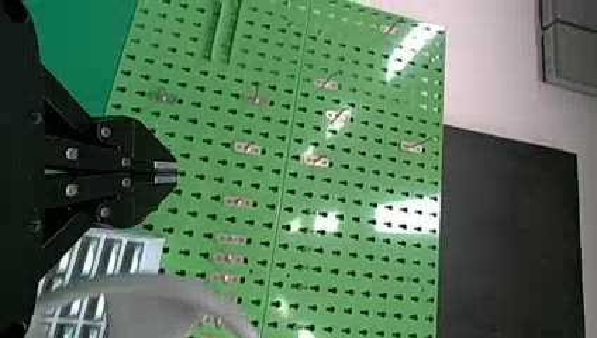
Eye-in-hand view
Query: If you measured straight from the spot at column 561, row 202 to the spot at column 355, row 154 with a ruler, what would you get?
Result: 832 millimeters.
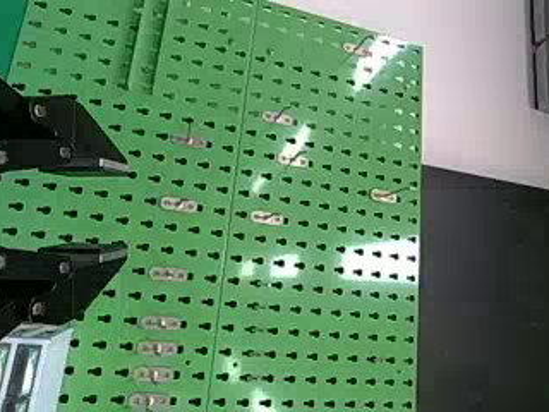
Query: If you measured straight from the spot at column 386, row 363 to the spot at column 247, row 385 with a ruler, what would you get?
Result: 337 millimeters.
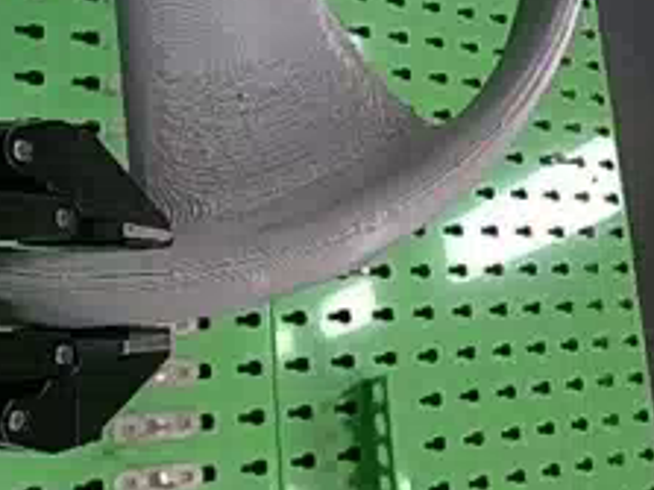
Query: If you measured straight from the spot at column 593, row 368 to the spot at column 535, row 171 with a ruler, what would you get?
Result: 267 millimeters.
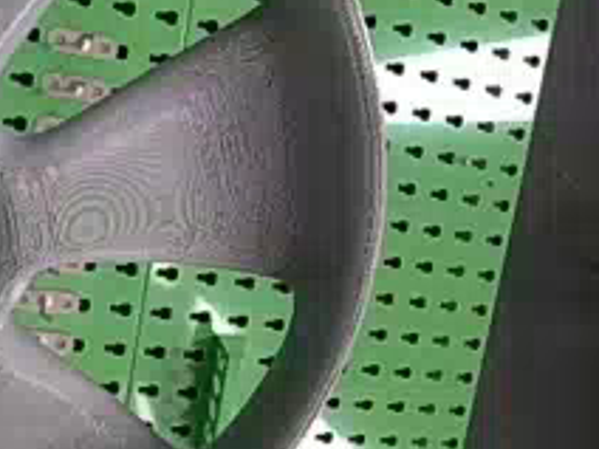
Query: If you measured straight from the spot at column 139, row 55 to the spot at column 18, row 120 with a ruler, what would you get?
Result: 156 millimeters.
